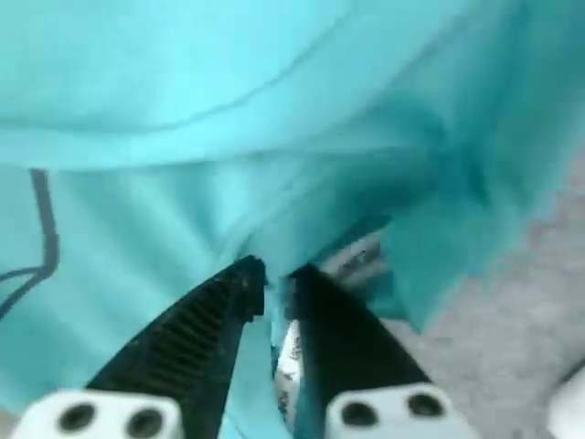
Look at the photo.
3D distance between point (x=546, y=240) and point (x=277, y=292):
7.4 cm
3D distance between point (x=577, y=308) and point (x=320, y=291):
7.5 cm
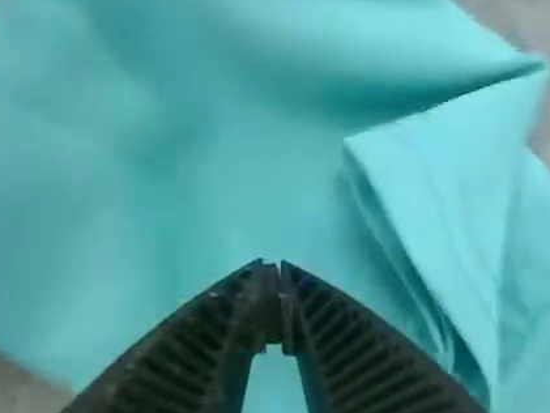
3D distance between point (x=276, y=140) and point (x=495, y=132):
5.8 cm
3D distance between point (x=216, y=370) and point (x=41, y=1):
10.6 cm
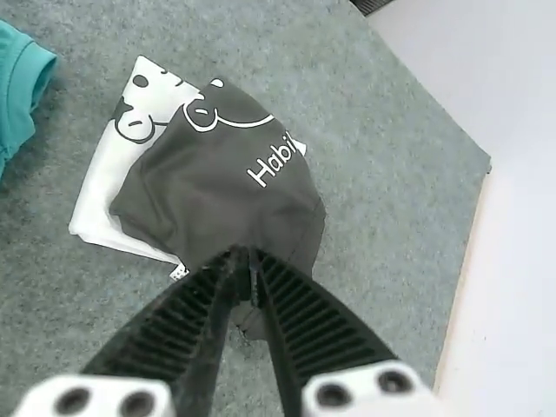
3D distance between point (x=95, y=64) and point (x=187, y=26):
8.6 cm
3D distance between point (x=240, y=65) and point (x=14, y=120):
18.8 cm
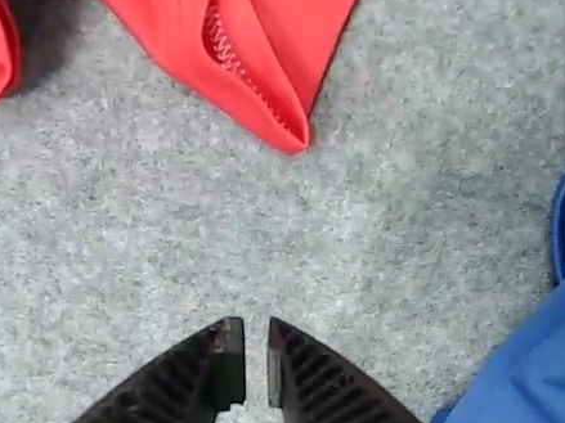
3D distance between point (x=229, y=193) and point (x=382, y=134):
5.2 cm
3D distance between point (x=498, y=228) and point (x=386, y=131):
4.7 cm
